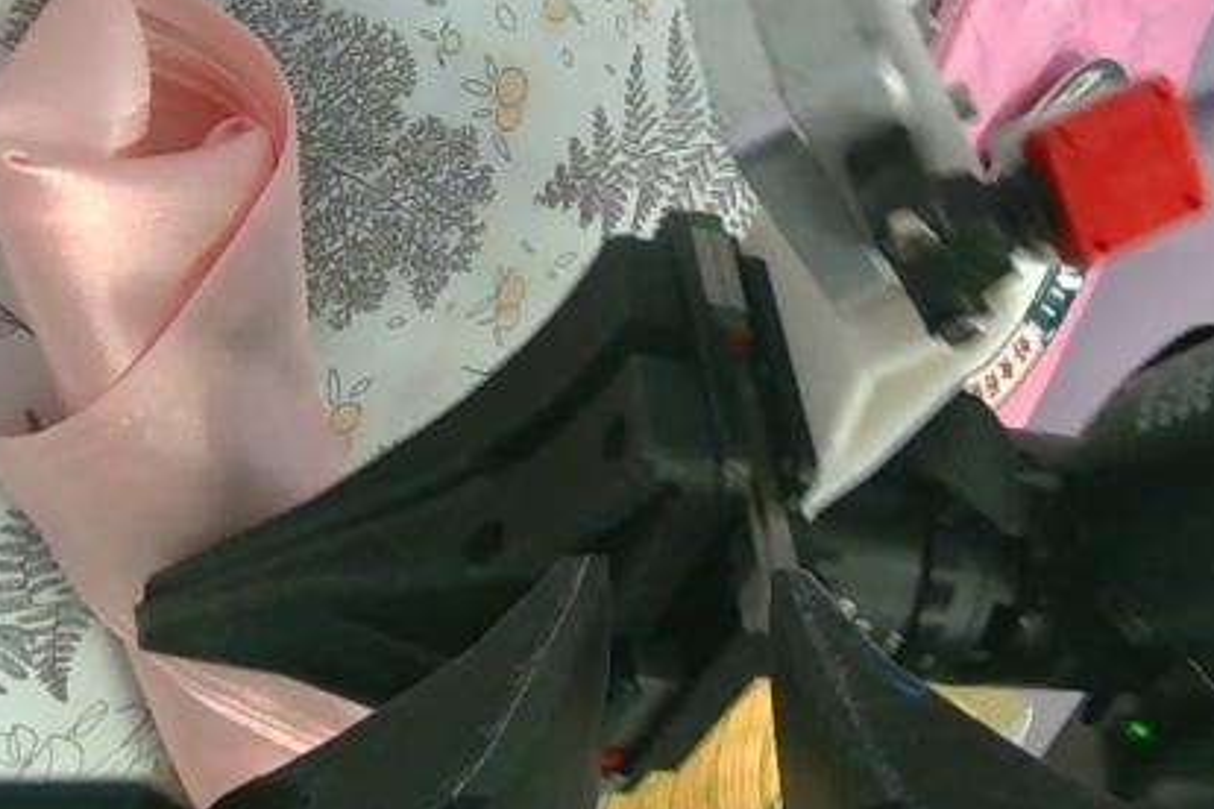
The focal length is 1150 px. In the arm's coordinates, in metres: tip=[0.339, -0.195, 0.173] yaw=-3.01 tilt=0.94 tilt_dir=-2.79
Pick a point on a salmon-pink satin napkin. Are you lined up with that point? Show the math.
Salmon-pink satin napkin: pixel (127, 148)
Going straight down, the gripper lands at: (181, 306)
Error right in the image ≈ 0.006 m, after correcting for the viewing angle (in raw pixels, the point is left of the landing spot)
Error up in the image ≈ 0.023 m
Image right, in the arm's axes = (cos(yaw), sin(yaw)) = (cos(-3.01), sin(-3.01)) = (-0.991, -0.131)
Image up, in the arm's axes = (-sin(yaw), cos(yaw)) = (0.131, -0.991)
Move = error right · image right + error up · image up = 0.006 · (-0.991, -0.131) + 0.023 · (0.131, -0.991) = (-0.003, -0.024) m
Target = tip + move = (0.339, -0.195) + (-0.003, -0.024) = (0.336, -0.219) m
Length of the move = √((-0.003)² + (-0.024)²) = 0.024 m
Lined up (within 0.02 m)? 0.024 ≥ 0.02, so no
